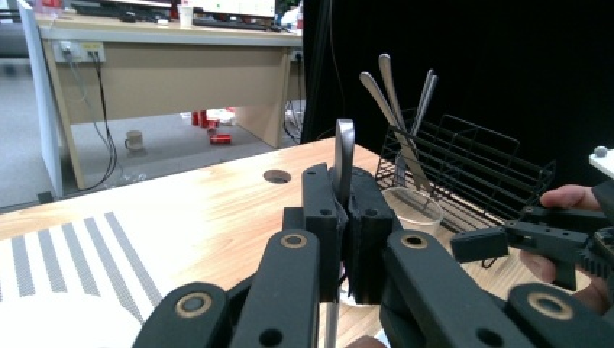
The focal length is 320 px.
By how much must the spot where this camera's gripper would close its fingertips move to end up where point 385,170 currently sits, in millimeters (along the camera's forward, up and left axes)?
(418, 13, -125)

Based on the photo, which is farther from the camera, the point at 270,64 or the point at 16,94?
the point at 16,94

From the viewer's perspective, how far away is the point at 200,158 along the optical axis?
1930 mm

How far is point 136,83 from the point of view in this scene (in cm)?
144.8

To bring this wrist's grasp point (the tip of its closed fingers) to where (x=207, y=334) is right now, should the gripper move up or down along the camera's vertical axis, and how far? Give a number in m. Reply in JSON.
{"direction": "down", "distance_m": 0.018}

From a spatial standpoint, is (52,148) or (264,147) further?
(264,147)

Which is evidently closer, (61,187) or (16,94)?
(61,187)

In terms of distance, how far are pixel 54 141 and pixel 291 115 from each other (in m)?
1.47

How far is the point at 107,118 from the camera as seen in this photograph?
56.40 inches

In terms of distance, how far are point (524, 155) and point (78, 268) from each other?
4.036ft

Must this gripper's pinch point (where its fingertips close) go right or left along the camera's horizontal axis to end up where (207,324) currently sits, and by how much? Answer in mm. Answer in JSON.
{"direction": "left", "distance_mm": 26}

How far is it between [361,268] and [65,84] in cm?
159.9

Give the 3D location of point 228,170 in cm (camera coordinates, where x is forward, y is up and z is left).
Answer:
(54.8, 0.6, 13.6)

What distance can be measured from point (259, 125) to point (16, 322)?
2114 mm

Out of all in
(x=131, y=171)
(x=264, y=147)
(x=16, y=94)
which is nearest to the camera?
(x=131, y=171)

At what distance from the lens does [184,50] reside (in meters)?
1.52

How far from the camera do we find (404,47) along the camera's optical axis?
131.6 cm

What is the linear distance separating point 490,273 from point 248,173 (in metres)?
0.39

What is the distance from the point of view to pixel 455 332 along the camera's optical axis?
0.157 ft

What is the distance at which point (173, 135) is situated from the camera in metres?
2.17

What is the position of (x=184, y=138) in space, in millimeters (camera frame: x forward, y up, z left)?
(2164, 243, 838)

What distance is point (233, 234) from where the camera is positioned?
15.98 inches

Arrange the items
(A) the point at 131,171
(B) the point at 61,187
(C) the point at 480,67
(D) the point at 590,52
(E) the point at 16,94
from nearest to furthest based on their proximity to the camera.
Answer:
(D) the point at 590,52 < (C) the point at 480,67 < (B) the point at 61,187 < (A) the point at 131,171 < (E) the point at 16,94

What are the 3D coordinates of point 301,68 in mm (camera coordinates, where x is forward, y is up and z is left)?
(2042, 680, 28)

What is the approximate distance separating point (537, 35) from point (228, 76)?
139.3 centimetres

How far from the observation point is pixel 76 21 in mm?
1253

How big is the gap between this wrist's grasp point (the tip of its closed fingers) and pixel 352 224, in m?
0.03
